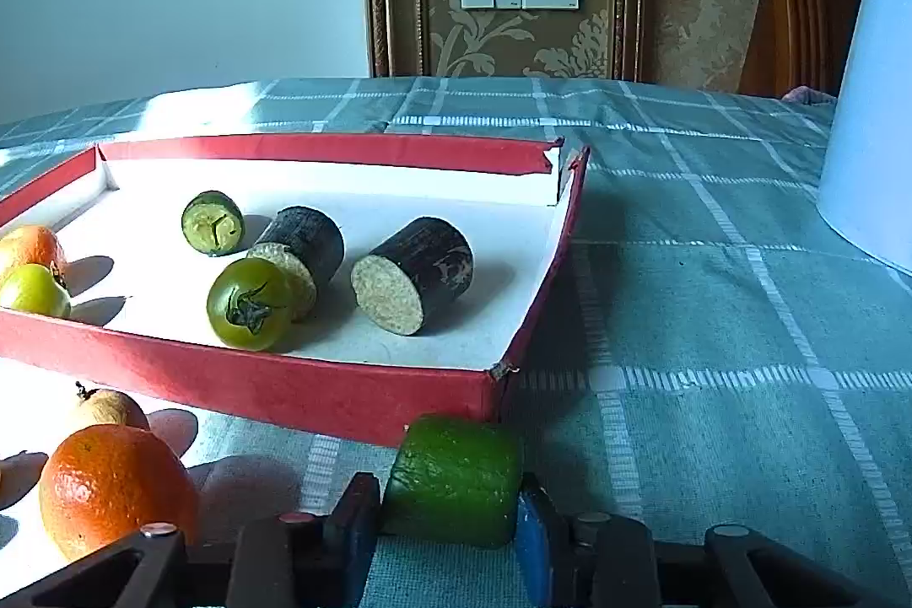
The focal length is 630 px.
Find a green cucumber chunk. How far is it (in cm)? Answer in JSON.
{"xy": [451, 485], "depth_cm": 14.3}
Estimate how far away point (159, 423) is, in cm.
19.9
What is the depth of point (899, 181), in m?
0.266
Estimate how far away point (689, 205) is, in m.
0.340
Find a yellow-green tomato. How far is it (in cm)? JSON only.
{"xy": [250, 303], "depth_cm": 21.0}
